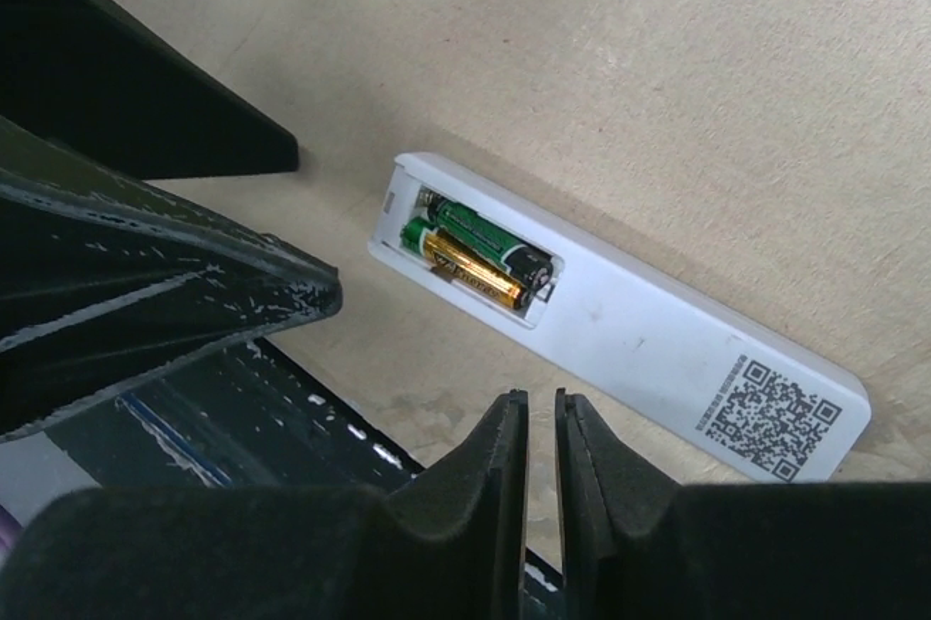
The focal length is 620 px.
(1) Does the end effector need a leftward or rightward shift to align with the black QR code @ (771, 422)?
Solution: right
